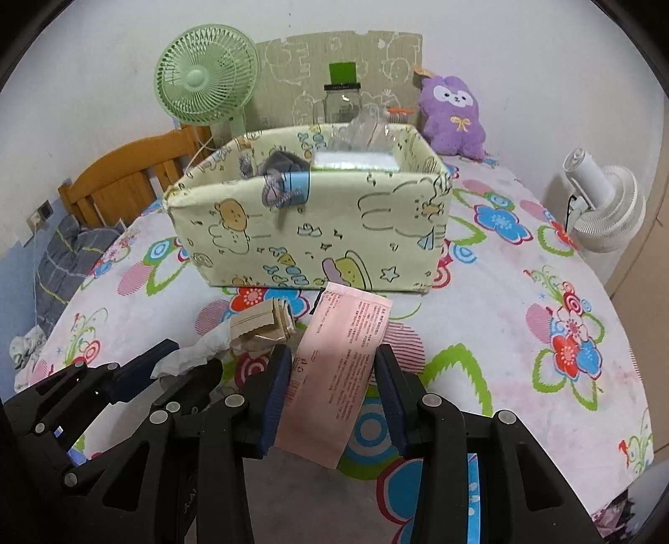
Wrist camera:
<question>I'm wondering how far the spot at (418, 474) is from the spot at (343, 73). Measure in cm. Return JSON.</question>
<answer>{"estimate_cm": 55.9}</answer>
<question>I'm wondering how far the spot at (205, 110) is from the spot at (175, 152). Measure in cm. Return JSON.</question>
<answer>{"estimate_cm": 32.4}</answer>
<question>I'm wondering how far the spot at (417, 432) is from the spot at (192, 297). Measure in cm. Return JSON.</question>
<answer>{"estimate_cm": 21.7}</answer>
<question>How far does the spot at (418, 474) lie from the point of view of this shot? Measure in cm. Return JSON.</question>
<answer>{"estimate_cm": 10.7}</answer>
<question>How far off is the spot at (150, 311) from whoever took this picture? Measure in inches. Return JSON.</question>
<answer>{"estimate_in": 8.1}</answer>
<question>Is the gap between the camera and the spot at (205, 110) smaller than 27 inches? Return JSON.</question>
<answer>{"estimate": true}</answer>
